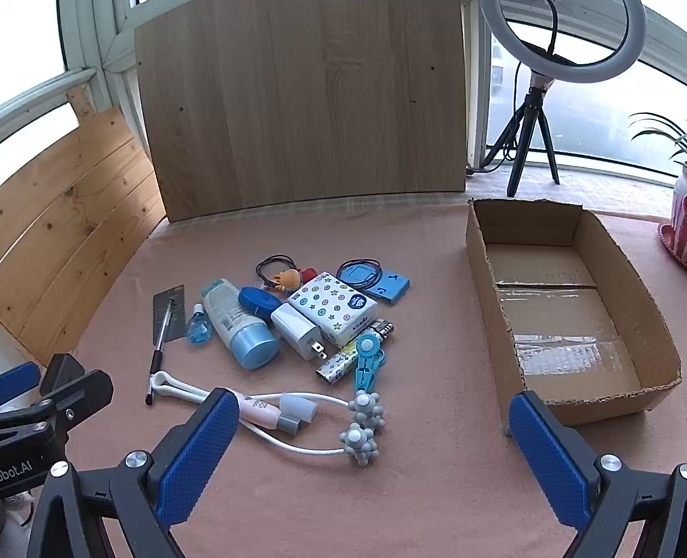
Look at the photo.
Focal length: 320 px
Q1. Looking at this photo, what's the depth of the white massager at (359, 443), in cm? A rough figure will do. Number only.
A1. 19

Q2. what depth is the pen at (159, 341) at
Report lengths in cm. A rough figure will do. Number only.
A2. 33

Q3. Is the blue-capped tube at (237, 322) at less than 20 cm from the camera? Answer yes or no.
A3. No

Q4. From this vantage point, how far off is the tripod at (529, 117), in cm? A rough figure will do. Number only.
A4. 41

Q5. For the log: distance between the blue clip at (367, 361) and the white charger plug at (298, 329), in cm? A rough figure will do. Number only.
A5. 7

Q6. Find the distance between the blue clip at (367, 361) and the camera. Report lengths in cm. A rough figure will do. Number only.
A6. 26

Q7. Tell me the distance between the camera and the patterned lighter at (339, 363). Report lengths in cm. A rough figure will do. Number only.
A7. 27

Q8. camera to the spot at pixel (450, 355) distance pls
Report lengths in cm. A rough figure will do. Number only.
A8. 27

